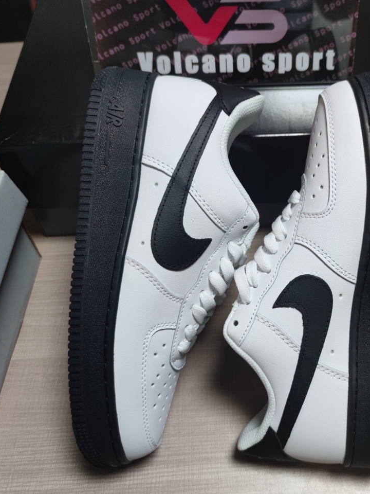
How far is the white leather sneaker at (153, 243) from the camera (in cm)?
33.1
